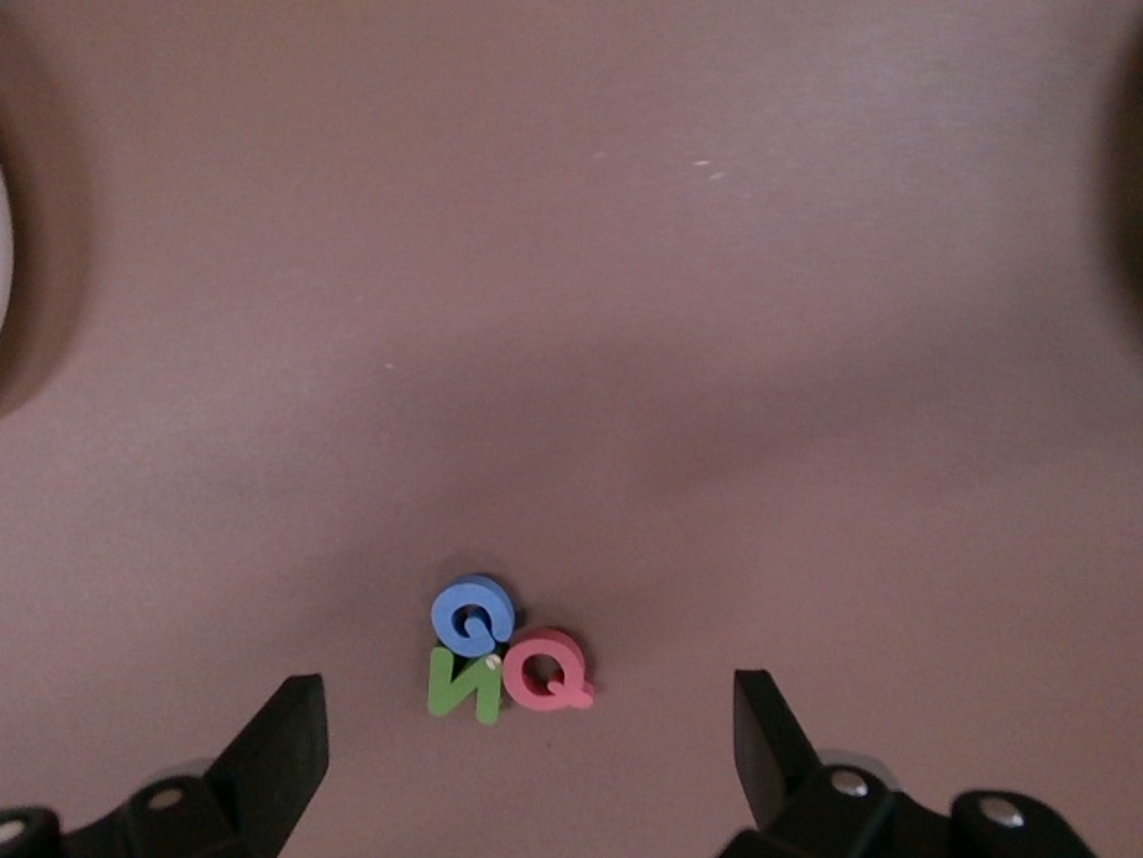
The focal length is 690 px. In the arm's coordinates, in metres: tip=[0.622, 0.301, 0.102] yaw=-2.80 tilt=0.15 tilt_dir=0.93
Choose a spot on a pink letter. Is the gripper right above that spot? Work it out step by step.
Pink letter: pixel (568, 689)
Spot straight below the gripper: (579, 532)
Offset right in the image ~ -0.005 m
Offset up in the image ~ -0.064 m
Image right, in the arm's axes = (cos(yaw), sin(yaw)) = (cos(-2.80), sin(-2.80)) = (-0.942, -0.335)
Image up, in the arm's axes = (-sin(yaw), cos(yaw)) = (0.335, -0.942)
Move = offset right * image right + offset up * image up = -0.005 * (-0.942, -0.335) + (-0.064) * (0.335, -0.942) = (-0.017, 0.062) m
Target = tip + move = (0.622, 0.301) + (-0.017, 0.062) = (0.605, 0.363) m
Distance to move = sqrt((-0.017)**2 + 0.062**2) = 0.064 m
Lined up (within 0.02 m)? 0.064 >= 0.02, so no
